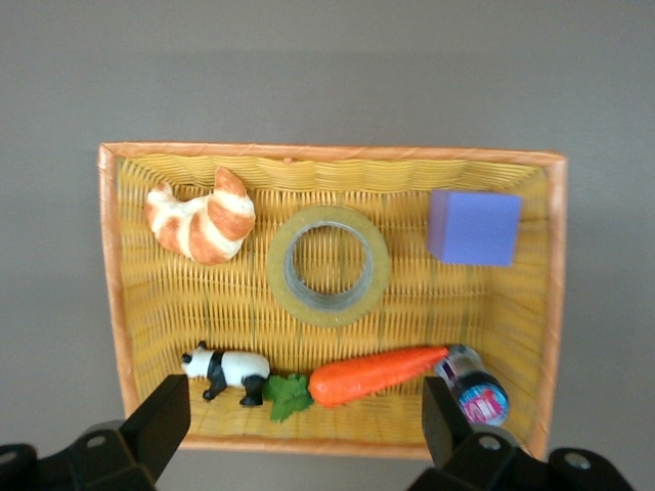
Looking at this frame, how far are the fingertips from the tape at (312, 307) in inches? -> 7.8
How far away is the basket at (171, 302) from the hand's fingertips in inches? -> 11.3
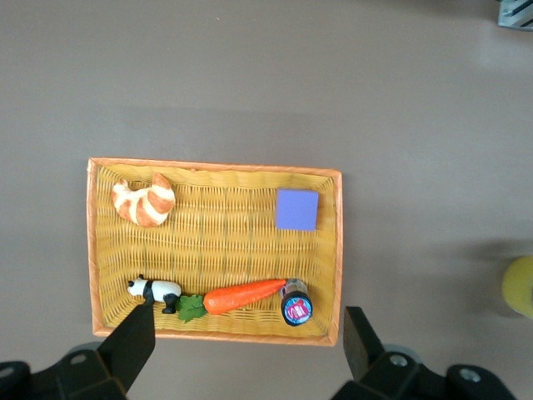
Looking at this frame, how far are the fingertips from the basket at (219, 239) in inches? -> 16.0
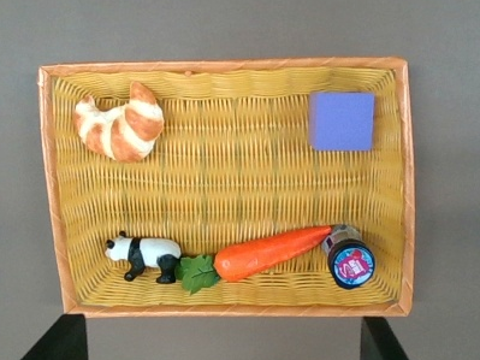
Looking at this frame, how far are the fingertips from the basket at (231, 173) in inches? -> 15.8
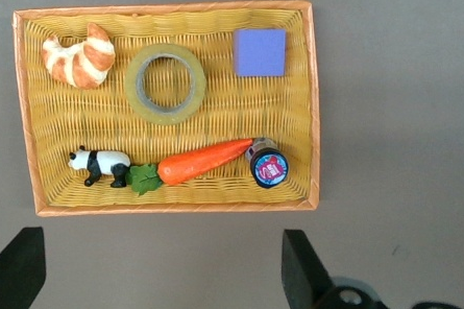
Looking at this frame, how far are the fingertips from the tape in inches? -> 15.5
